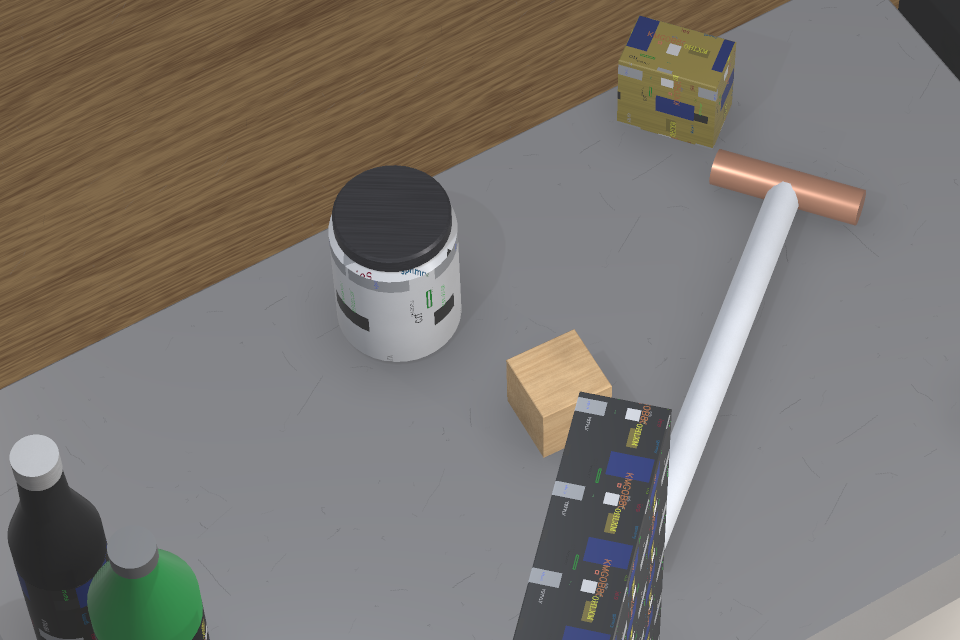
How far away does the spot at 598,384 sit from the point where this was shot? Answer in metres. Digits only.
2.14
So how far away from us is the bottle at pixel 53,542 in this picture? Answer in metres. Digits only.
1.96
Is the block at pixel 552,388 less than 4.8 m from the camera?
Yep
